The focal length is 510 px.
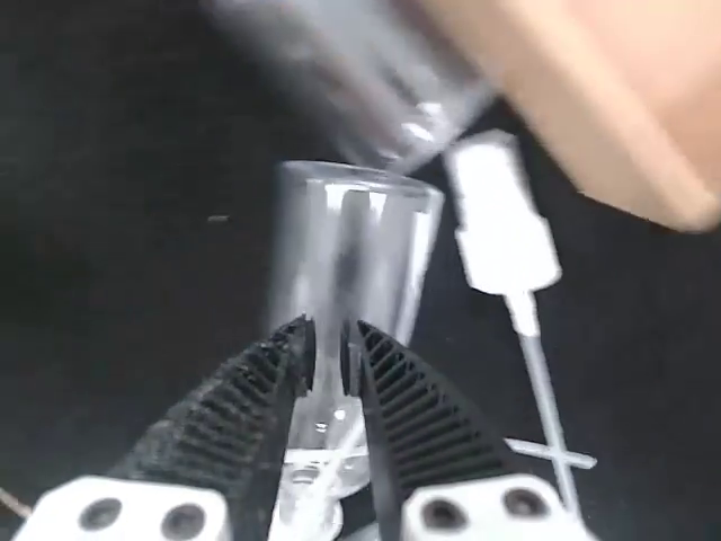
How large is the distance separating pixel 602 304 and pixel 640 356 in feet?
0.085

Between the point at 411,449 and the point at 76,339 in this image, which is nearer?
the point at 411,449

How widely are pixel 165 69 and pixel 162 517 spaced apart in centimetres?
13.4

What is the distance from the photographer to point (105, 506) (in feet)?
0.250

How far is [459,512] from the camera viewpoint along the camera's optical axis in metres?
0.077

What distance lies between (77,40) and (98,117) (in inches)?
0.91

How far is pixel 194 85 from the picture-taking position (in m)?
0.160

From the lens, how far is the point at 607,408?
19.2 centimetres

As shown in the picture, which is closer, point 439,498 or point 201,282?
point 439,498

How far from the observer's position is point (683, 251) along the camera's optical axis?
0.174 metres

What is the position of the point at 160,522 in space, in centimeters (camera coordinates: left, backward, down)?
(2.9, -7.2, 3.6)

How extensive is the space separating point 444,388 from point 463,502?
0.109ft

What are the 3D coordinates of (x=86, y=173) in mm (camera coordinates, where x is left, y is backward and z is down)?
(92, -166, -32)

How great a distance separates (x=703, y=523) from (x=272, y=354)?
0.203 metres

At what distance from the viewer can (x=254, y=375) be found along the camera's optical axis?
11.1 cm

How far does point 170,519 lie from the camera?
0.244ft

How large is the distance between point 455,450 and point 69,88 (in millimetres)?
156

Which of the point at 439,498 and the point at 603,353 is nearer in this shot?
the point at 439,498

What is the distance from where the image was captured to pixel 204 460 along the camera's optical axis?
0.090 m

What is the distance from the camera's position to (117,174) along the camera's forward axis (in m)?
0.167

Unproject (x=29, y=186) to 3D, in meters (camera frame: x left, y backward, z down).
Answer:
(0.112, -0.167, -0.028)
